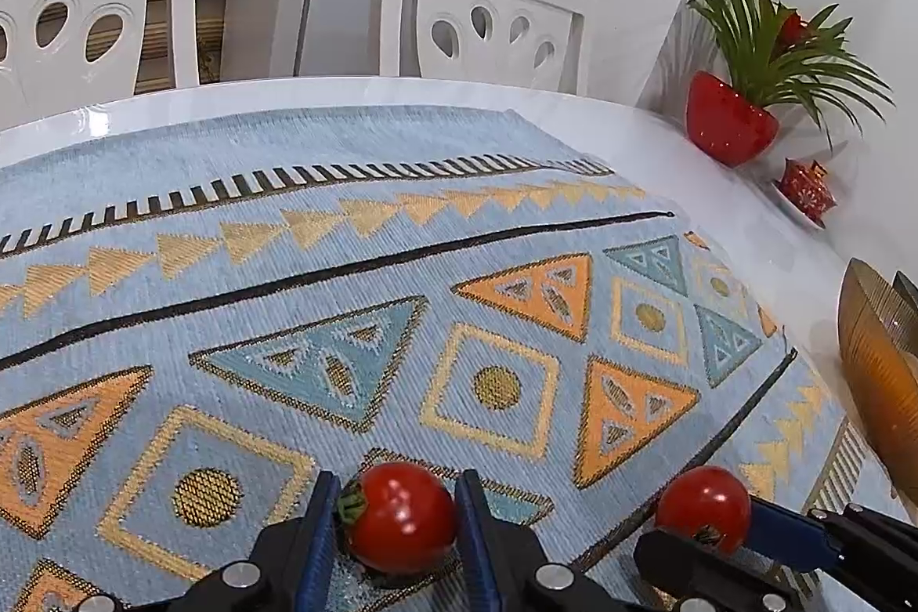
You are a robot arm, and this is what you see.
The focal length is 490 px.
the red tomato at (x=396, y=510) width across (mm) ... 26
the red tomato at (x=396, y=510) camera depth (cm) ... 10.7
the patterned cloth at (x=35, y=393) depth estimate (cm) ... 11.9
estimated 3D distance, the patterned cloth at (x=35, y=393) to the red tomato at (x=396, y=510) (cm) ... 11.4
